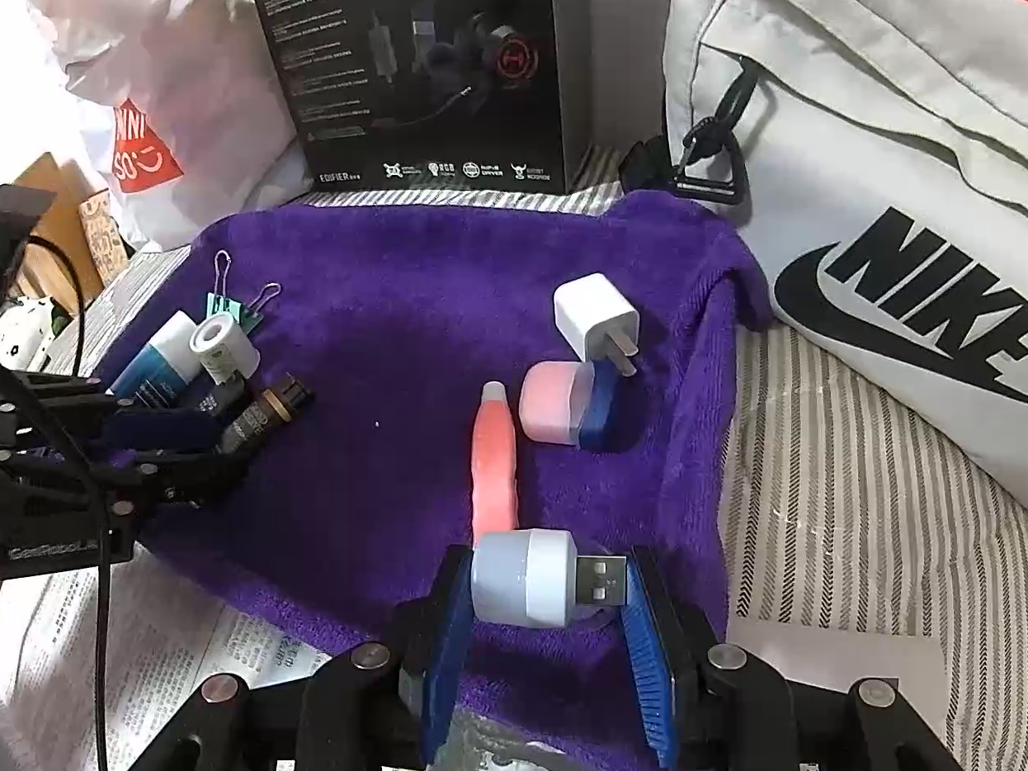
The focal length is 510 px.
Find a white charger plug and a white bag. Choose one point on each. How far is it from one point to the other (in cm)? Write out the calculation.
White charger plug: pixel (594, 319), depth ≈ 19.8 cm
White bag: pixel (908, 240), depth ≈ 14.0 cm
Difference across the image ≈ 11.4 cm
Depth difference = 19.8 - 14.0 = 5.8 cm
Total distance = √(difference across the image² + depth difference²) = √(11.4² + 5.8²) = 12.8 cm
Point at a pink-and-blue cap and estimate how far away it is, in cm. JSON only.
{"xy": [559, 405], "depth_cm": 18.5}
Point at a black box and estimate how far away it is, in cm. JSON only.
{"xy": [414, 35], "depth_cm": 23.0}
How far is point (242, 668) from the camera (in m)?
0.15
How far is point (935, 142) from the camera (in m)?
0.12
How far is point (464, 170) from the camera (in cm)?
31.2
